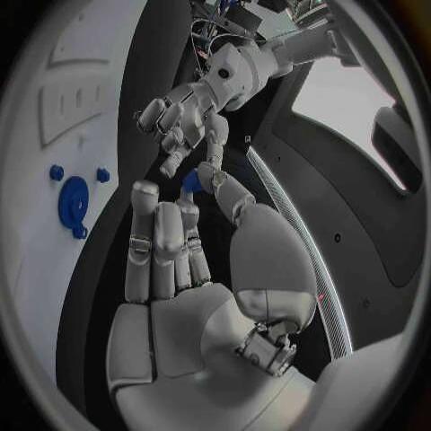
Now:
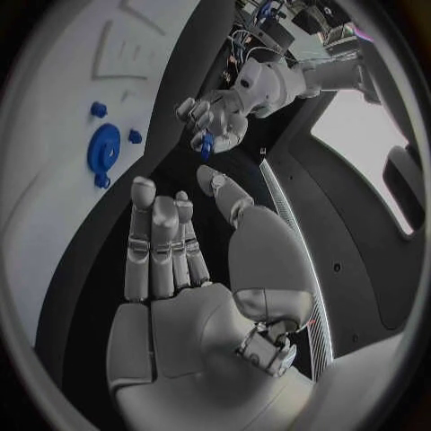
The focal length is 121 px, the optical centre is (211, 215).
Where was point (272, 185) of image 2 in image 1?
[262, 171]
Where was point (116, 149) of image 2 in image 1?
[85, 199]
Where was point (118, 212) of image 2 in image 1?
[107, 247]
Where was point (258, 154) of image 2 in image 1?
[243, 143]
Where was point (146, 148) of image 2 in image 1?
[121, 176]
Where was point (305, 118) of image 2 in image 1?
[285, 96]
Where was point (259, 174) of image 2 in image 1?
[248, 164]
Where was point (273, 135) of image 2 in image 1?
[255, 120]
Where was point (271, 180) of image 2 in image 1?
[260, 166]
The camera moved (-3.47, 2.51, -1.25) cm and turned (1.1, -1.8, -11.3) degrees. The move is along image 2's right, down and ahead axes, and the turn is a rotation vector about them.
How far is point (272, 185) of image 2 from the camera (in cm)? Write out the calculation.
Same point in image 1: (262, 171)
Lens distortion: too large to triangulate
Depth ≈ 217.0 cm
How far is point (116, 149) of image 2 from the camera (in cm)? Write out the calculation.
Same point in image 1: (85, 199)
Lens distortion: too large to triangulate
Depth ≈ 13.1 cm
